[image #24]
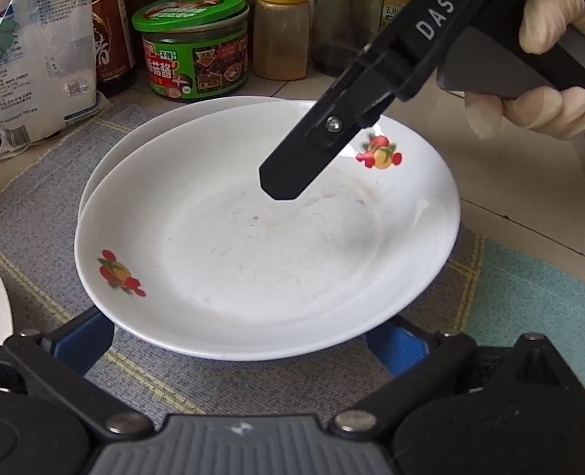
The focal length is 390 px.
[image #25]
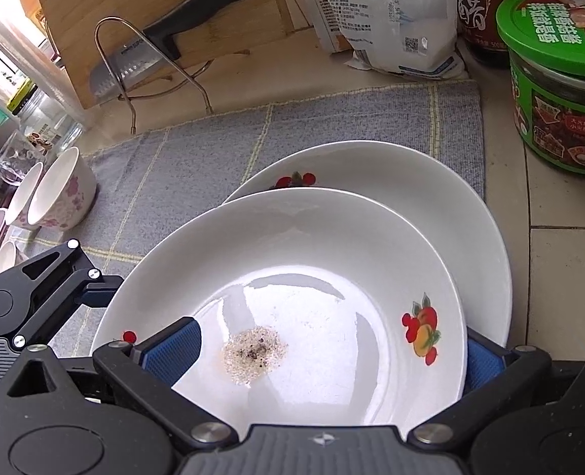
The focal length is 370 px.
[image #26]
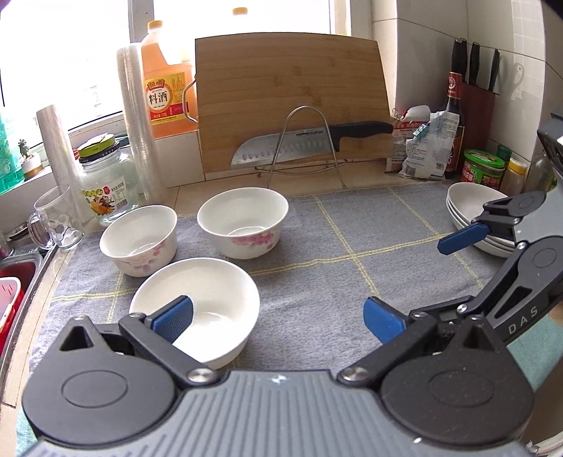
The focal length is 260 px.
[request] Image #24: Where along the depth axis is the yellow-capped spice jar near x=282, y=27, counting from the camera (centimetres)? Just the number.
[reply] 31.3
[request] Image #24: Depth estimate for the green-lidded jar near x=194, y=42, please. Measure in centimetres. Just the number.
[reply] 27.2
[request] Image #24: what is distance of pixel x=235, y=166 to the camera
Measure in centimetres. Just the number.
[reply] 21.0
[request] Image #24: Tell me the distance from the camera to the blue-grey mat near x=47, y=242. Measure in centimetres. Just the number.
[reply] 20.7
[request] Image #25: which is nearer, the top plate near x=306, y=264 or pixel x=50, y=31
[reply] top plate near x=306, y=264
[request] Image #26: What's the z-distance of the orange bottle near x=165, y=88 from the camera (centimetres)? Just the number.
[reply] 39.3
